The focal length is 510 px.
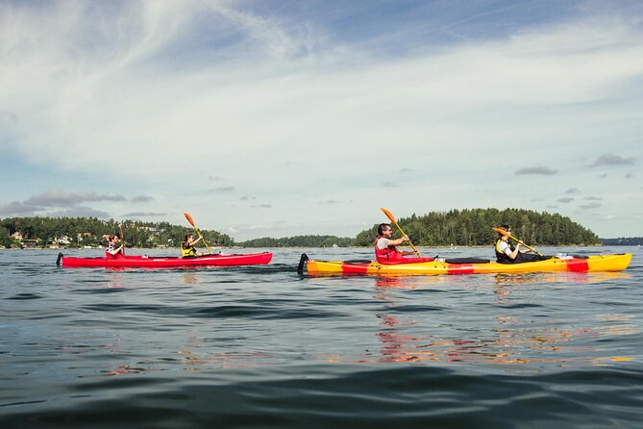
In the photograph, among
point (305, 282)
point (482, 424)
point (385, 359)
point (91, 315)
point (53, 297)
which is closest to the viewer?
point (482, 424)

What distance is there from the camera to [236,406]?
3898 mm

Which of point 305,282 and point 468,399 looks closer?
point 468,399

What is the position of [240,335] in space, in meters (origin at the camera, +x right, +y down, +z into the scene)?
(-1.12, 1.67, 7.12)

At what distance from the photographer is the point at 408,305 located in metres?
10.5

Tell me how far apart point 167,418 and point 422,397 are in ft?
6.47

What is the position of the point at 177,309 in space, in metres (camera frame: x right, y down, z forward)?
(-2.88, 1.89, 10.24)

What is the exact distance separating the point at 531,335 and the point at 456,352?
1.71 metres

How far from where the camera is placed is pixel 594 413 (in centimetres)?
373

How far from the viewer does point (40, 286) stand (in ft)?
54.0

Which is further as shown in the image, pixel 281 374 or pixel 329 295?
pixel 329 295

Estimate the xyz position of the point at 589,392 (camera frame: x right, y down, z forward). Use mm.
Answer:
(2209, 1468, 4227)

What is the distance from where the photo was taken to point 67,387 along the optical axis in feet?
14.3

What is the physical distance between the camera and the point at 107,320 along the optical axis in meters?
8.69

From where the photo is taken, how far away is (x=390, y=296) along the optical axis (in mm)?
12227

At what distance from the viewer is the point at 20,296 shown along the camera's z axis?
1303 cm

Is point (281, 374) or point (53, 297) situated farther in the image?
point (53, 297)

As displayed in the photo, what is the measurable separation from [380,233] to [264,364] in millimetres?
13006

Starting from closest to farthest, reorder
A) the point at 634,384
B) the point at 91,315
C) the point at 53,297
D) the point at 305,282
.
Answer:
1. the point at 634,384
2. the point at 91,315
3. the point at 53,297
4. the point at 305,282

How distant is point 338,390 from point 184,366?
5.72 feet

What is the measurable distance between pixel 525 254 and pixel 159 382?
16004 mm

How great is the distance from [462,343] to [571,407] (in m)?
2.54

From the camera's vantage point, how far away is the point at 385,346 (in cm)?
622
